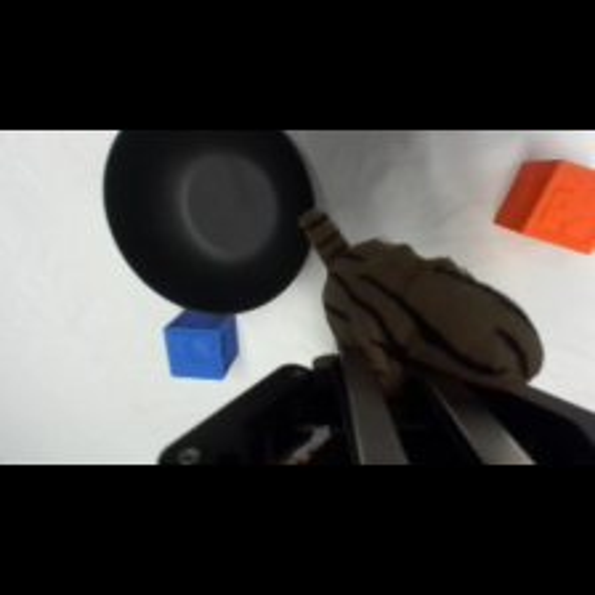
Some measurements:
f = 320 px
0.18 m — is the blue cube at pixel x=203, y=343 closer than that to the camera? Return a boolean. false
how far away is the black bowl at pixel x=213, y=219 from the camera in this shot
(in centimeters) 32.0 cm from the camera.
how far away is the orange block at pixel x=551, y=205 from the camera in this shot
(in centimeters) 24.3 cm or so.
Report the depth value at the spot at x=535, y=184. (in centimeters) The camera is 25.2 cm from the spot at x=535, y=184.
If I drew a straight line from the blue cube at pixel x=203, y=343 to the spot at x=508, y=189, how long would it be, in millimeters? The distance is about 311 mm.
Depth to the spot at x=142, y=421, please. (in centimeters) 42.0 cm or so.
